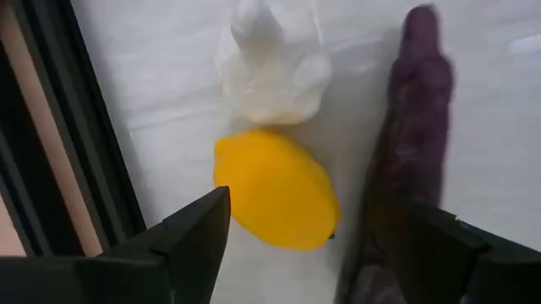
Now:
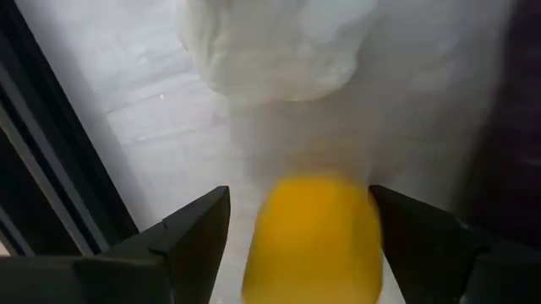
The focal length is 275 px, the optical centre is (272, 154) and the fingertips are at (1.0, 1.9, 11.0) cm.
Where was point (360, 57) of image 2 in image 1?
[323, 100]
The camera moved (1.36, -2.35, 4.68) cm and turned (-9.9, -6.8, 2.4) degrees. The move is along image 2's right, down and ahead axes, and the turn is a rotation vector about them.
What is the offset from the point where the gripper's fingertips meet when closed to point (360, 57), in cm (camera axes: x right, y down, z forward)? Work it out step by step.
Match in image 1: (323, 100)
Lens distortion: small
With the camera's turn undone = (323, 100) rotated by (9.9, 6.8, -2.4) degrees = (358, 43)
Disparity in y = 43 - 57 = -14 px
Pixels from centre = 43 - 154 = -111 px
Depth = (focal length · move down - pixels from centre · move ahead) / disparity = (275 · (-2.35) - (-111) · 4.68) / (-14) = (-646.25 - (-519.48)) / (-14) = -126.77 / (-14) = 9.1 cm
Right of the camera = (x - centre x) · depth / focal length = (360 - 272) · 9.1 / 275 = 2.9 cm
Down from the camera = (y - centre y) · depth / focal length = (57 - 154) · 9.1 / 275 = -3.2 cm
Offset = (right, down, depth) - fingertips = (2.9, -3.2, 9.1) - (1.0, 1.9, 11.0) = (1.9, -5.1, -1.9) cm
If I closed now, would that point be between the fingertips? no
